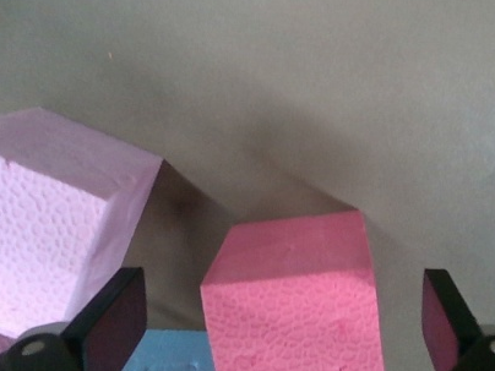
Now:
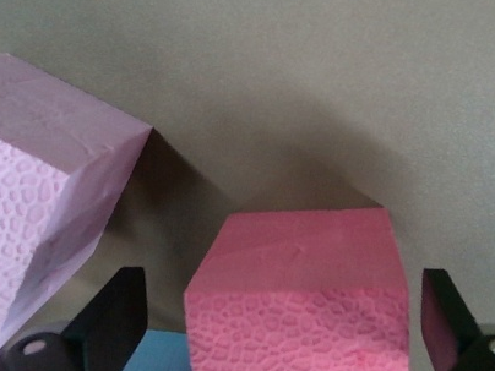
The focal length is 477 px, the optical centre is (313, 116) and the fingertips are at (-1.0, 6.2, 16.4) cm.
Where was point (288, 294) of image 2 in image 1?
[281, 281]
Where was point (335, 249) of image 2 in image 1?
[317, 245]
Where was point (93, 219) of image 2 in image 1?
[121, 237]
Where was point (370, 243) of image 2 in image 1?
[345, 238]
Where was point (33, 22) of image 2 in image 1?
[59, 80]
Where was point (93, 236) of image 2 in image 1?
[121, 251]
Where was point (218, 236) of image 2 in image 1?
[224, 243]
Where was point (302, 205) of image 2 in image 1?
[291, 213]
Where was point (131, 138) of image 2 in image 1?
[147, 169]
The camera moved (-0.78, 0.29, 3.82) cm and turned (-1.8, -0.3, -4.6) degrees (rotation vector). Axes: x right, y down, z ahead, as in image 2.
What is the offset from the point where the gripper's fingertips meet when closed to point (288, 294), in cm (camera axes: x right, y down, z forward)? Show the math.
Match in image 1: (281, 281)
Lens distortion: small
With the camera's turn undone = (281, 281) rotated by (1.8, 0.3, 4.6) degrees = (271, 261)
Shift in y = 261 - 294 = -33 px
Pixels from centre = 261 - 116 = 145 px
Depth = (focal length * move down - pixels from centre * move ahead) / shift = (477 * 0.29 - 145 * 3.82) / (-33) = (138.33 - 553.9) / (-33) = -415.57 / (-33) = 12.6 cm
Right of the camera = (x - centre x) * depth / focal length = (288 - 313) * 12.6 / 477 = -0.7 cm
Down from the camera = (y - centre y) * depth / focal length = (294 - 116) * 12.6 / 477 = 4.7 cm
From the fingertips = (right, down, depth) - fingertips = (-0.7, 4.7, 12.6) - (-1.0, 6.2, 16.4) = (0.3, -1.5, -3.8) cm
Would the fingertips close on that exact spot? no
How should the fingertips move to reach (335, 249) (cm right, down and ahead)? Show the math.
Match in image 1: (317, 245)
Lens distortion: small
With the camera's turn undone = (317, 245) rotated by (1.8, 0.3, 4.6) degrees = (310, 229)
Shift in x = 310 - 335 = -25 px
Pixels from centre = 310 - 313 = -3 px
Depth = (focal length * move right - pixels from centre * move ahead) / shift = (477 * (-0.78) - (-3) * 3.82) / (-25) = (-372.06 - (-11.46)) / (-25) = -360.6 / (-25) = 14.4 cm
Right of the camera = (x - centre x) * depth / focal length = (335 - 313) * 14.4 / 477 = 0.7 cm
Down from the camera = (y - centre y) * depth / focal length = (249 - 116) * 14.4 / 477 = 4.0 cm
From the fingertips = (right, down, depth) - fingertips = (0.7, 4.0, 14.4) - (-1.0, 6.2, 16.4) = (1.7, -2.2, -2.0) cm
Would the fingertips close on that exact spot? no
